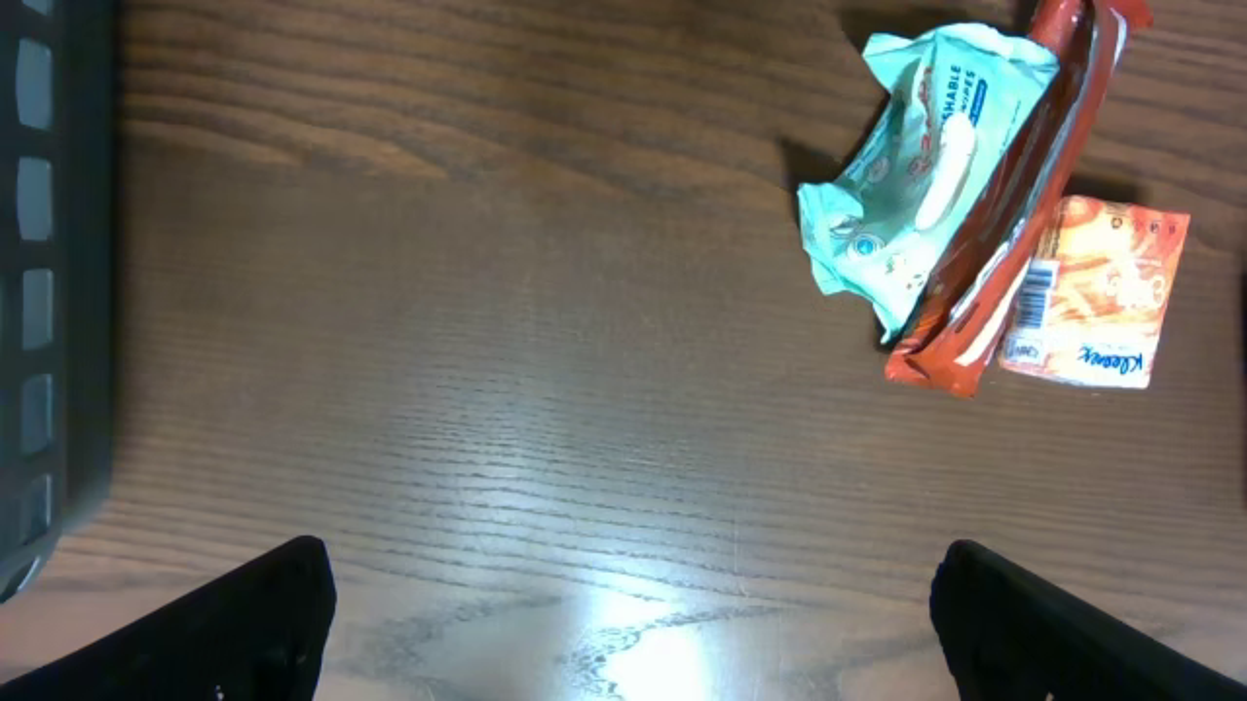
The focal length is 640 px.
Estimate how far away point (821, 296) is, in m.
0.28
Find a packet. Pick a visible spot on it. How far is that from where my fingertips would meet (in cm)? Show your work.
Where the fingertips would meet: at (622, 576), depth ≈ 9.5 cm
Packet: at (1094, 295), depth ≈ 25.1 cm
Ahead = object depth - fingertip depth = 25.1 - 9.5 = 15.6 cm
Right of the fingertips ≈ 18.7 cm
Down from the fingertips ≈ -5.7 cm
Straight-line distance = sqrt(ahead^2 + right^2 + down^2) = sqrt(15.6^2 + 18.7^2 + (-5.7)^2) = 25.0 cm
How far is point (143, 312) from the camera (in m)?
0.27
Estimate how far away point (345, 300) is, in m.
0.27
